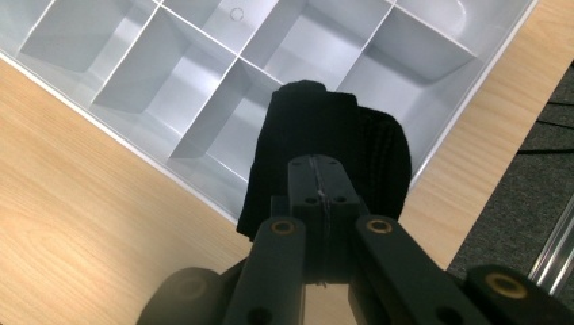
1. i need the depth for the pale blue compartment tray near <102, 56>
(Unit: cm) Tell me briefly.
24.2 cm.
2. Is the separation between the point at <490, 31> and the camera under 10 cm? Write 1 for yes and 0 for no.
0
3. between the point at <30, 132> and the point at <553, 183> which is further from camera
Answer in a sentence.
The point at <553, 183> is the more distant one.
